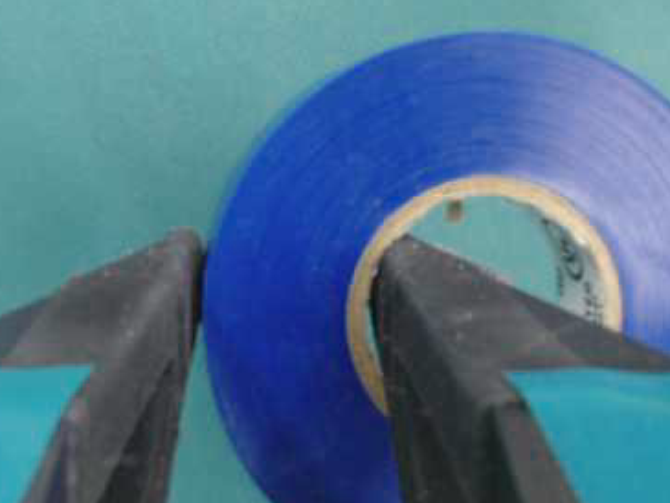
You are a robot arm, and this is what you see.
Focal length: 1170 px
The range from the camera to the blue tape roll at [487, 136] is 14.3 centimetres.
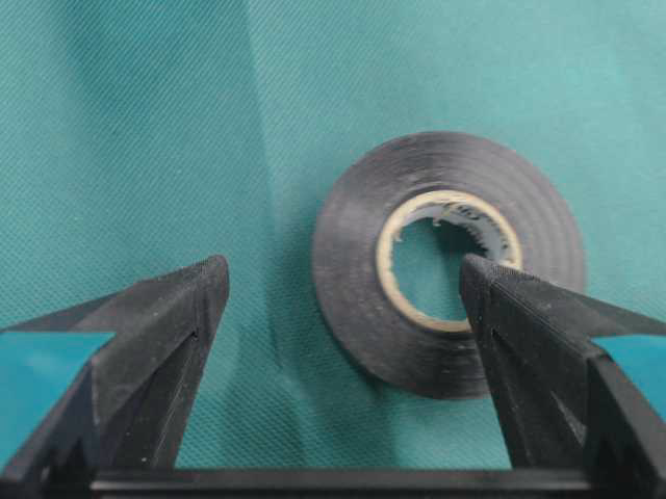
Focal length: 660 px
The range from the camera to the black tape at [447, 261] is 18.5 centimetres.
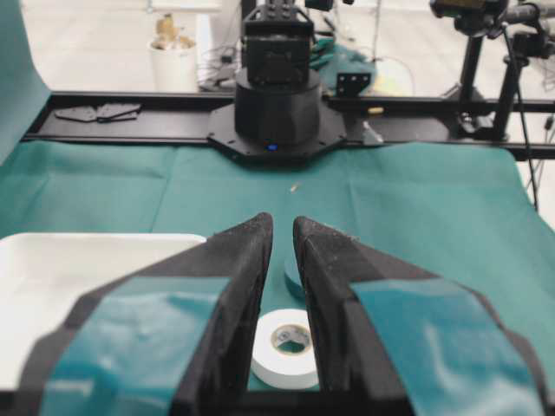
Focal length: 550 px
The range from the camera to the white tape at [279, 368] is 45.0 centimetres.
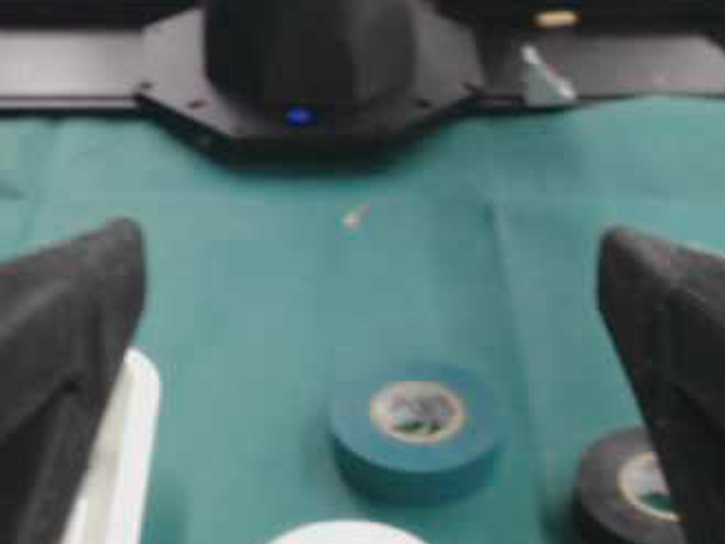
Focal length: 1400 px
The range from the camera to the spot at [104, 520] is 54.0 centimetres.
